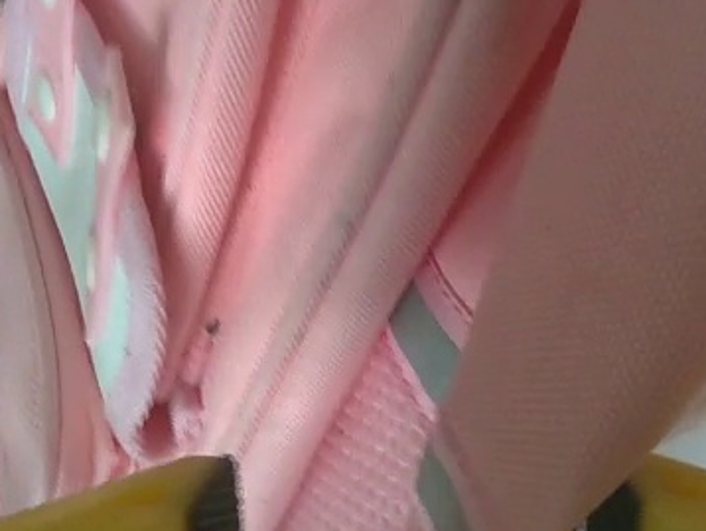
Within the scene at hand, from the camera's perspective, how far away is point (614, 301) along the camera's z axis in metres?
0.079

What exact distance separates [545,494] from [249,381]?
6.6 centimetres

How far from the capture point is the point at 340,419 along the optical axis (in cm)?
12.7

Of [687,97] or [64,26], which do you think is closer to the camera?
[687,97]

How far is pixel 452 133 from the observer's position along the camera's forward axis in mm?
102

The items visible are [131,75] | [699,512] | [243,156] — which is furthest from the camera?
[131,75]

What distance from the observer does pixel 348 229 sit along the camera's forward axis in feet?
0.374

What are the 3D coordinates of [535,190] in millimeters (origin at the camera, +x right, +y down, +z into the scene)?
(20, -8, 84)

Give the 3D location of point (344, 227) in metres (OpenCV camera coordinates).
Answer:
(-0.001, -0.006, 0.114)

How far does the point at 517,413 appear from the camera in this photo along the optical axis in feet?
0.270

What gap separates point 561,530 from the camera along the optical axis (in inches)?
3.19

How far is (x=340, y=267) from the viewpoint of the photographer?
0.117m

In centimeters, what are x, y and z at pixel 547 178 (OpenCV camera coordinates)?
(2.1, -0.9, 8.3)

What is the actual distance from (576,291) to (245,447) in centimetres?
7.7

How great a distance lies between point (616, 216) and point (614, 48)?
0.019 metres

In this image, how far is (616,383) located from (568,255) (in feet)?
0.045

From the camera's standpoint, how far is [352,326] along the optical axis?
118mm

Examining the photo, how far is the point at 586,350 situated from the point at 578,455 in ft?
0.035

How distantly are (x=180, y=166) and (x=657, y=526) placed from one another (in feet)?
0.328

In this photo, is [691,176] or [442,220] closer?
[691,176]

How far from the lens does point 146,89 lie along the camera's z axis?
156 mm

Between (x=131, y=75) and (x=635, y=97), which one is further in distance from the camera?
(x=131, y=75)

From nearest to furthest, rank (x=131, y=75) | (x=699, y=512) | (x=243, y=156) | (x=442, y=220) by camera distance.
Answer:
1. (x=699, y=512)
2. (x=442, y=220)
3. (x=243, y=156)
4. (x=131, y=75)
